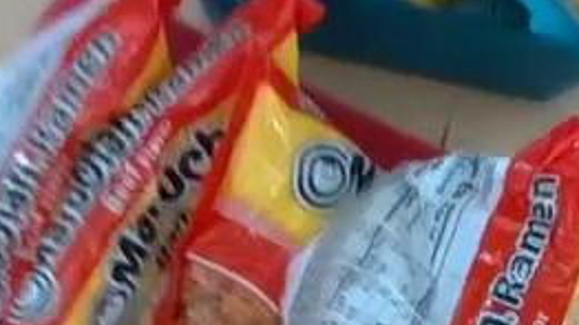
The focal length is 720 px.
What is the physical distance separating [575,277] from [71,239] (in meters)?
0.127

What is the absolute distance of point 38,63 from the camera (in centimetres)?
19.5

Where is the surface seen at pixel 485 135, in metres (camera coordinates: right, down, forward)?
(0.087, -0.011, 0.319)

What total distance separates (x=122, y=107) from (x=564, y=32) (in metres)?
0.161

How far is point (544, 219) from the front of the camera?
17.1 cm

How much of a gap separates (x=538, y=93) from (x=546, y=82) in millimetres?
13

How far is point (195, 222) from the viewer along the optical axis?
19.4cm

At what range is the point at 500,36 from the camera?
271mm

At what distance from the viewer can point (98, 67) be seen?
7.64 inches

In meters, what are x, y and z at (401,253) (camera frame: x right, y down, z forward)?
(0.027, 0.022, 0.173)

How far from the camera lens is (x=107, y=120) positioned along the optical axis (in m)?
0.193

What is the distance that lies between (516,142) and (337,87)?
0.083 m

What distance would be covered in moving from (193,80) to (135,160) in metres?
0.027

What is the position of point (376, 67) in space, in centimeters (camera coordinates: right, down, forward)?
(3.9, -4.1, 32.6)

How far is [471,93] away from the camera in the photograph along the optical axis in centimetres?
32.5

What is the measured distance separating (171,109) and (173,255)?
0.039m

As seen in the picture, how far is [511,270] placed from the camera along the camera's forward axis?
168 mm

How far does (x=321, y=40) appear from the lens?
1.023 ft
